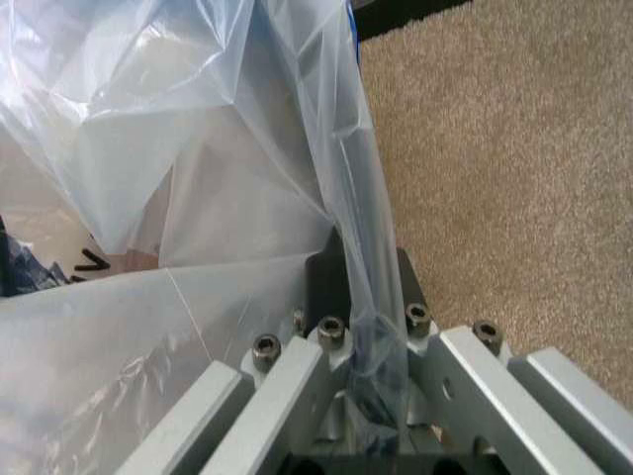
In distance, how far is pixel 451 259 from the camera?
1.095ft

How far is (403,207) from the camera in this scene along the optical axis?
36.2 centimetres

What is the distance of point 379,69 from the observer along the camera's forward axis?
39.6 centimetres

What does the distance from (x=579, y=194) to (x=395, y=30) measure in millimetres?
240

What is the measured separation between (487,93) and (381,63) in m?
0.124

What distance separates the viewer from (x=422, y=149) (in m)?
0.363

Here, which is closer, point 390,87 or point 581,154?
point 581,154

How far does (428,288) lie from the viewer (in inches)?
13.33

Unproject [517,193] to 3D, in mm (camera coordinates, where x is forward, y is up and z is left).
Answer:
(320, 35, -205)

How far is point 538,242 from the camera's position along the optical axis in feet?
1.002

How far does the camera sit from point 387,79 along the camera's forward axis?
15.37 inches

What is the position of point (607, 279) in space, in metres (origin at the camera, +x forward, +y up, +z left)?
(0.278, -0.026, -0.257)

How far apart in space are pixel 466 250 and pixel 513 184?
2.68 inches

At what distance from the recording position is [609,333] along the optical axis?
0.881 ft

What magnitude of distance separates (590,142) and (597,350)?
145mm

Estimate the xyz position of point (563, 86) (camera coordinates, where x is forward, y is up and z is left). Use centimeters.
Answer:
(31.7, 11.5, -24.9)

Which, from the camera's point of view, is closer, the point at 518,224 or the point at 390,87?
the point at 518,224

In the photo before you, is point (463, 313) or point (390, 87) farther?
point (390, 87)

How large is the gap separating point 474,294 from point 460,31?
22.5 centimetres

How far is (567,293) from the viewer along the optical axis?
0.290 metres

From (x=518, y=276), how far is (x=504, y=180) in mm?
74
